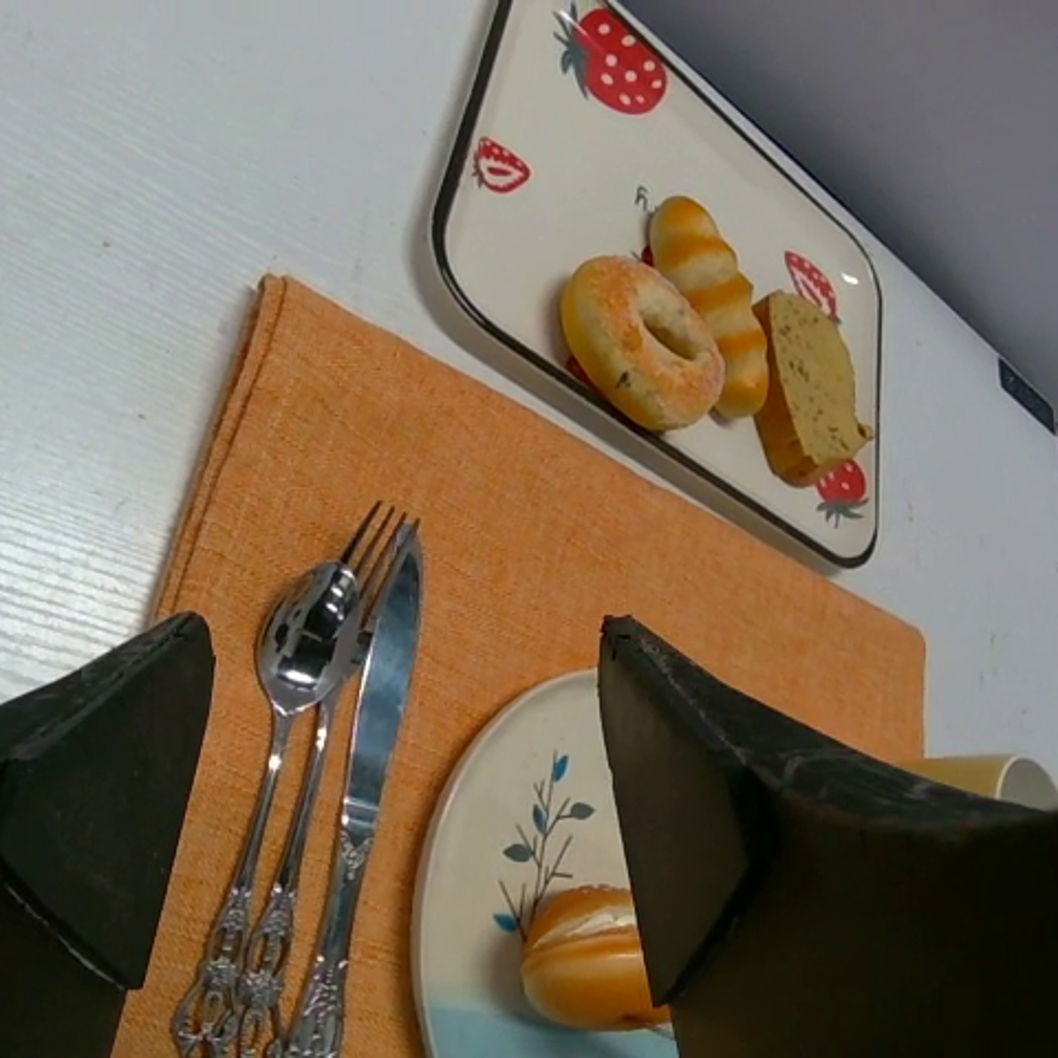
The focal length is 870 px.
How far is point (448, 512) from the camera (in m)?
0.360
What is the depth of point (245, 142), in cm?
35.5
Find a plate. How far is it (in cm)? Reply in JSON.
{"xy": [525, 827], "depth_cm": 34.6}
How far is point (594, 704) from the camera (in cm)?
38.1
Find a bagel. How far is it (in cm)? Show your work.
Position in the image: (638, 340)
Endpoints: (573, 275), (709, 411)
Size in the image = sqrt((709 - 573)^2 + (411 - 275)^2) = 192 px
Real size: about 9.6 cm
Depth = focal length * real size / size in the image = 870 * 9.6 / 192 = 43.5 cm
